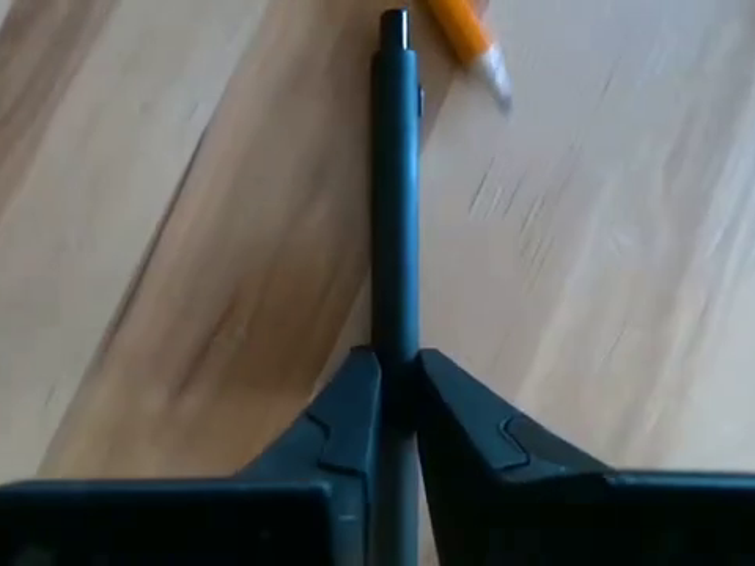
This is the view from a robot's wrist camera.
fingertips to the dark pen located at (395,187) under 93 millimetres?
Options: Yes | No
Yes
